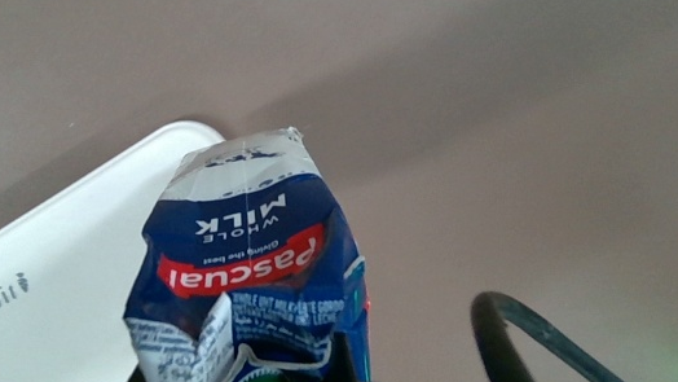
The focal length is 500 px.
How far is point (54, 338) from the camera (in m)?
0.394
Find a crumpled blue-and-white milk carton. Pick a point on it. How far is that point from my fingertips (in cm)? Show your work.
Where the fingertips would meet: pixel (248, 356), depth ≈ 16.4 cm
Crumpled blue-and-white milk carton: pixel (247, 289), depth ≈ 11.9 cm
Forward = object depth − fingertip depth = 11.9 − 16.4 = -4.5 cm
Right of the fingertips ≈ 0.3 cm
Down from the fingertips ≈ -3.2 cm
Straight-line distance = √(forward² + right² + down²) = √((-4.5)² + 0.3² + (-3.2)²) = 5.5 cm
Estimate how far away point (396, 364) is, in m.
0.447
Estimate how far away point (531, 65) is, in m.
0.391
